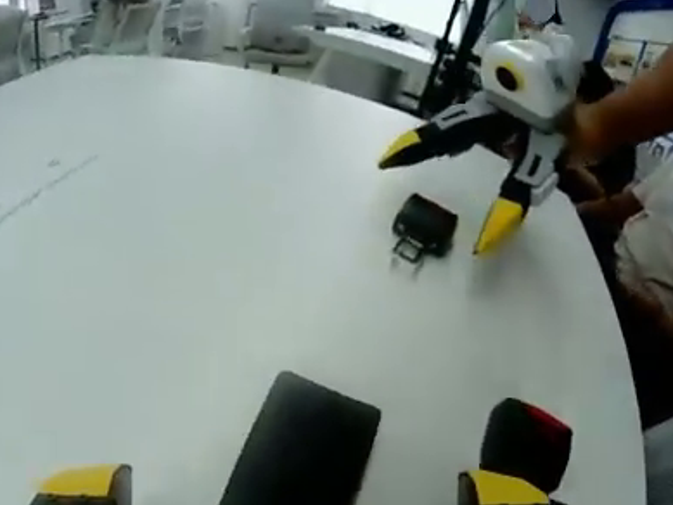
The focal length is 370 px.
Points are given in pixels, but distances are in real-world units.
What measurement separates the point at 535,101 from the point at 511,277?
0.508ft

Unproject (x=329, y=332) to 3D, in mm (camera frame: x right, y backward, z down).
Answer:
(-4, -207, 46)

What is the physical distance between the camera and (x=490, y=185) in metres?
0.460

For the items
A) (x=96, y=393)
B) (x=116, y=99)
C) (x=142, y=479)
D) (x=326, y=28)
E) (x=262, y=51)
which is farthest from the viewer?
(x=262, y=51)

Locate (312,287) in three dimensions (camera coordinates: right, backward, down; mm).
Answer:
(-15, -230, 22)

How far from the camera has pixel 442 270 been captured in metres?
0.282

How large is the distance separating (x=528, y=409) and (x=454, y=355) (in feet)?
0.209

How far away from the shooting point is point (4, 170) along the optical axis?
0.254 m

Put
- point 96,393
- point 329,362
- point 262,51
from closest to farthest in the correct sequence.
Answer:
point 96,393, point 329,362, point 262,51

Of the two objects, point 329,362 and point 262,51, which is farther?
point 262,51

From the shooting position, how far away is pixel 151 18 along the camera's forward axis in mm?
1902

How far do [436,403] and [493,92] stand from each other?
26.0 centimetres

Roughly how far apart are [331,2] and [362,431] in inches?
166.26

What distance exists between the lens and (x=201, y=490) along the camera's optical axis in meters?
0.122

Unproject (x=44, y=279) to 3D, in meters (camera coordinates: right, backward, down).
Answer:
(-0.184, -0.177, 0.011)

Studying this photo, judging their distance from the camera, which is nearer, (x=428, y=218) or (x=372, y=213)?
(x=428, y=218)

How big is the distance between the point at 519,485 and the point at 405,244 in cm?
21.0

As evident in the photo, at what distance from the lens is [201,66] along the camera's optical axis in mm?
629

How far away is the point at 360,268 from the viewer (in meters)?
0.257

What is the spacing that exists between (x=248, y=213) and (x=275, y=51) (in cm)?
243.0

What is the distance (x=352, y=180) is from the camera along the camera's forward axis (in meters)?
0.356

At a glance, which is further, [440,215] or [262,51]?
[262,51]

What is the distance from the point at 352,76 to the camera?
6.731 ft
